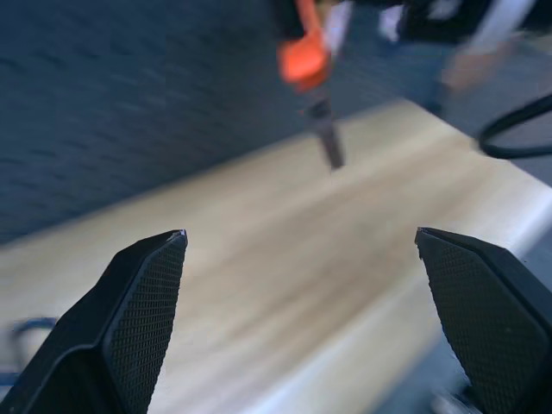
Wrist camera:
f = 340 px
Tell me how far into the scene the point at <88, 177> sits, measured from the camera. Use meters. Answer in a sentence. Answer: The distance between the lens and the point at <88, 177> is 0.308 meters.
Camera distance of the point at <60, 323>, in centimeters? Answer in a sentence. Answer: The point at <60, 323> has a depth from the camera of 6.2 centimeters.
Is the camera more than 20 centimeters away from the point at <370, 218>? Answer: yes
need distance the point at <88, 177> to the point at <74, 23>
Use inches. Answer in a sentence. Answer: The vector from the point at <88, 177> to the point at <74, 23> has a length of 5.3 inches.
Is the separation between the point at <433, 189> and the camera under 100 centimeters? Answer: yes
